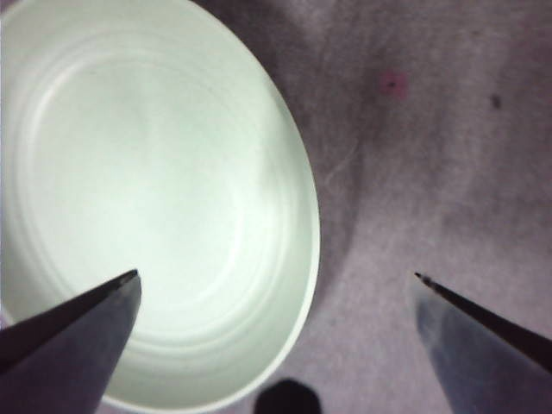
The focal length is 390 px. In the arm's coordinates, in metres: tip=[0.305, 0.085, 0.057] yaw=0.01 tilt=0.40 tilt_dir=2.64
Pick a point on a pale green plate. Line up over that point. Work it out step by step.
Pale green plate: at (153, 157)
Going straight down, the gripper lands at: (307, 255)
Error right in the image: about -0.087 m
Error up in the image: about 0.038 m
Image right, in the arm's axes = (cos(yaw), sin(yaw)) = (cos(0.01), sin(0.01)) = (1.000, 0.010)
Image up, in the arm's axes = (-sin(yaw), cos(yaw)) = (-0.010, 1.000)
Move = error right * image right + error up * image up = -0.087 * (1.000, 0.010) + 0.038 * (-0.010, 1.000) = (-0.087, 0.037) m
Goal = tip + move = (0.305, 0.085) + (-0.087, 0.037) = (0.218, 0.122) m
Length of the move = sqrt((-0.087)^2 + 0.037^2) = 0.095 m
Lined up to begin with (within 0.02 m)? 0.095 >= 0.02, so no
